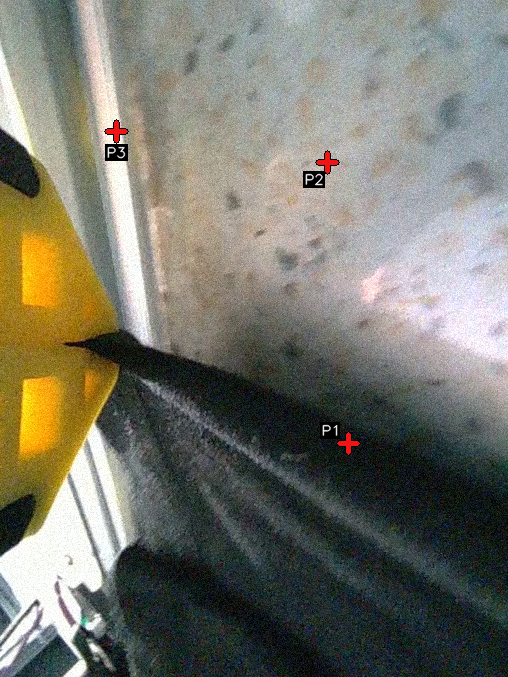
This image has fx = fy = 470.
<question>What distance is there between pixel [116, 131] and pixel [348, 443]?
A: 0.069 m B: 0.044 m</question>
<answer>A</answer>
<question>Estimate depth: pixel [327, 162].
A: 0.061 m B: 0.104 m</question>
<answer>A</answer>
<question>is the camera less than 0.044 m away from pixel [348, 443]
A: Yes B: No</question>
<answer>B</answer>
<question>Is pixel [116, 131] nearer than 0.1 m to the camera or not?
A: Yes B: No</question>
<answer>A</answer>
